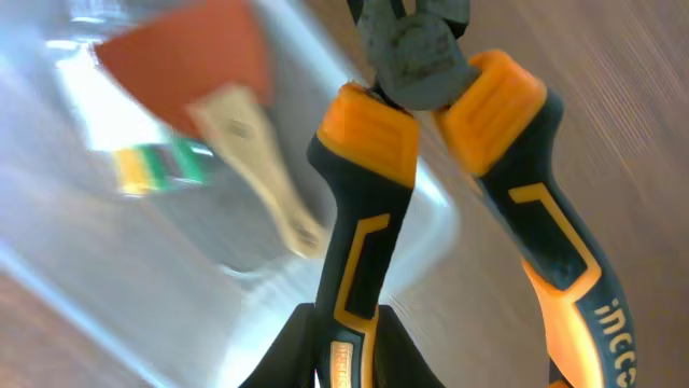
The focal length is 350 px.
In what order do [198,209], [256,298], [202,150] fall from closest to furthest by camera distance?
1. [202,150]
2. [198,209]
3. [256,298]

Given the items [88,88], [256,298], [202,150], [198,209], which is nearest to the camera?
[88,88]

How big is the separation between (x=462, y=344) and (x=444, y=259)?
8.6 centimetres

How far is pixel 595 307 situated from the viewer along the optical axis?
0.07m

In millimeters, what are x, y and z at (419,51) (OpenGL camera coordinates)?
(15, 27, -66)

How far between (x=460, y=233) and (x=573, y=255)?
22.3 centimetres

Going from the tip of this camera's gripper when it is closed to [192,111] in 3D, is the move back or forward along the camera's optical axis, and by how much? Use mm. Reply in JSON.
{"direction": "forward", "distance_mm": 123}

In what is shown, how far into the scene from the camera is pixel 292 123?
258 millimetres

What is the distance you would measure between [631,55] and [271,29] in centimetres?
26.6

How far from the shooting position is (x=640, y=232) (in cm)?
29.3

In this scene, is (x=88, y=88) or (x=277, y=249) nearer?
(x=88, y=88)

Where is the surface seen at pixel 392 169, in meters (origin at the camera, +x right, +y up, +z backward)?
(0.011, 0.005, -0.072)

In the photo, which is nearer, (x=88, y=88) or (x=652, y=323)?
(x=88, y=88)

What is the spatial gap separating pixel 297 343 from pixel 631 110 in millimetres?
321

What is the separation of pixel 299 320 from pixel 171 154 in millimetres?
192

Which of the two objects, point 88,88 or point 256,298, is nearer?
point 88,88

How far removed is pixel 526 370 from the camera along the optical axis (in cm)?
31.9

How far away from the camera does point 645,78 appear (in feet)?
0.86

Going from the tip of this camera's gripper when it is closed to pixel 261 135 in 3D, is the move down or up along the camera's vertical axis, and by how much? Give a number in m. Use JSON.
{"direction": "up", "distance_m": 0.073}

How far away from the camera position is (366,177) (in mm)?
72

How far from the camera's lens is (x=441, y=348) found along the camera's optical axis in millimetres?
310

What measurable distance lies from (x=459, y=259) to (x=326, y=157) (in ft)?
0.81

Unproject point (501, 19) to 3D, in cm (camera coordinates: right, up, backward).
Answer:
(11.5, 12.4, -24.8)

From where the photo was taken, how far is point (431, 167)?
270 mm

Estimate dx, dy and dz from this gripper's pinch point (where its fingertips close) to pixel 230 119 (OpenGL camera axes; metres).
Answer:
(-0.071, 0.082, -0.131)

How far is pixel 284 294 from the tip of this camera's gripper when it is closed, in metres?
0.21

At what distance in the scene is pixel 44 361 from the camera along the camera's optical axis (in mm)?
300
